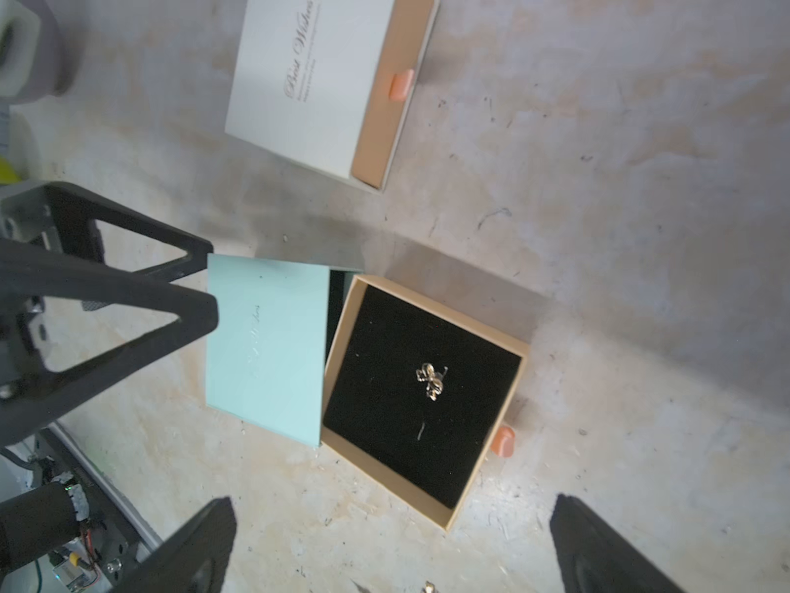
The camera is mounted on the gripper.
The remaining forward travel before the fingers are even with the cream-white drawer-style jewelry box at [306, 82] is 135 mm.
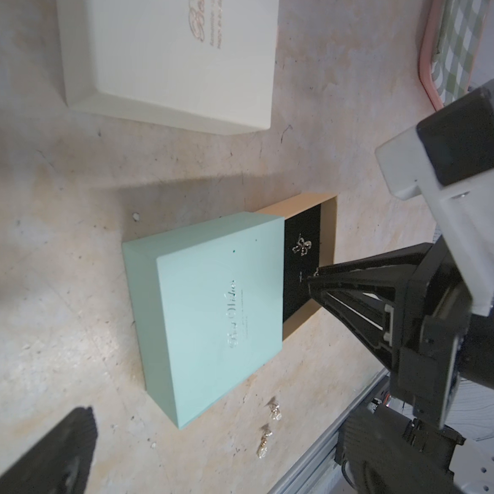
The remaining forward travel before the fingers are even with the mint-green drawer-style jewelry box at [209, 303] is 57 mm.
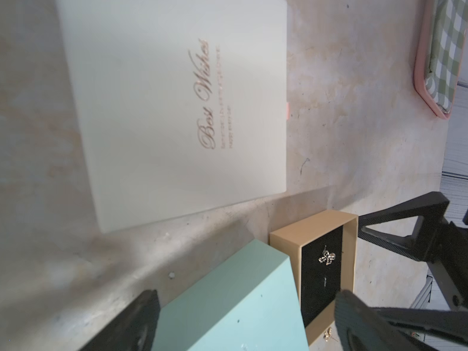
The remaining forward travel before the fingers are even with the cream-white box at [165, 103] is 17 mm.
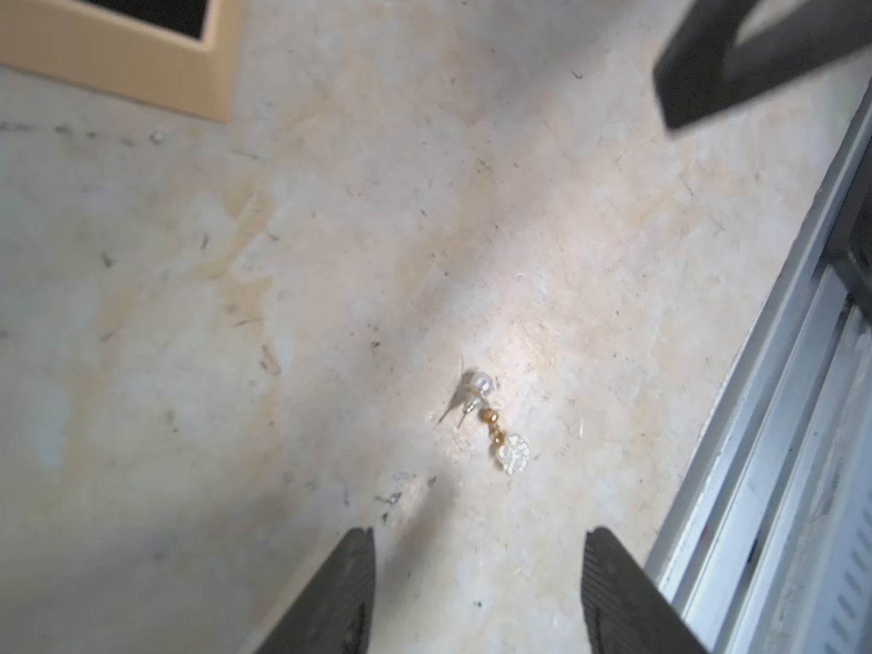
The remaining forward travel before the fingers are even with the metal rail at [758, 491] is 71 mm.
